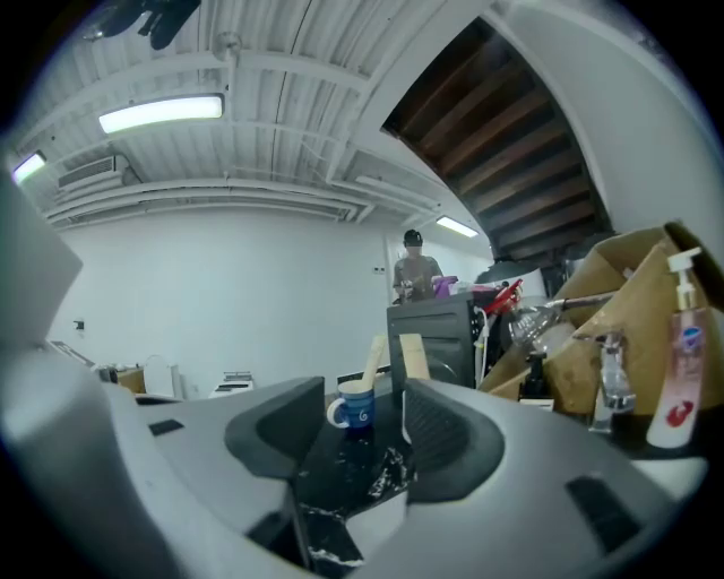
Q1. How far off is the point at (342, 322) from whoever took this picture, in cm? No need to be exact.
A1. 209 cm

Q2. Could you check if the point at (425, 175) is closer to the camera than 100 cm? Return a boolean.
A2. false

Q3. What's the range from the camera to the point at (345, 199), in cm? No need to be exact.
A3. 191 cm

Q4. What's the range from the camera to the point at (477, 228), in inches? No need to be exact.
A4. 122 in

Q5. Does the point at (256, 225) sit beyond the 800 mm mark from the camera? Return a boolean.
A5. true

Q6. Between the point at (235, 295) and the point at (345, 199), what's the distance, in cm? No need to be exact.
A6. 166 cm

